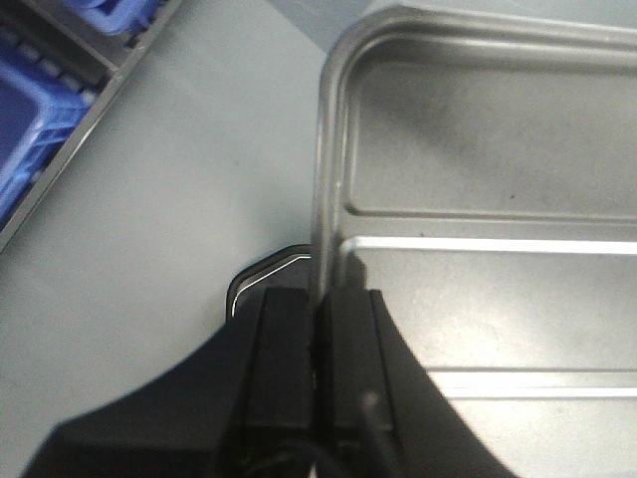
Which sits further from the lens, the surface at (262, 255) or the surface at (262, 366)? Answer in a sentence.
Checking the surface at (262, 366) against the surface at (262, 255), the farther from the camera turns out to be the surface at (262, 255).
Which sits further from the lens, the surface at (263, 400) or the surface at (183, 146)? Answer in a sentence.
Checking the surface at (183, 146) against the surface at (263, 400), the farther from the camera turns out to be the surface at (183, 146).
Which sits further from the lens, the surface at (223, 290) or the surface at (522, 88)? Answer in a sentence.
Checking the surface at (522, 88) against the surface at (223, 290), the farther from the camera turns out to be the surface at (223, 290).
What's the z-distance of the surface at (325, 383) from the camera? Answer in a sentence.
The camera sees the surface at (325, 383) at a depth of 3.3 in.
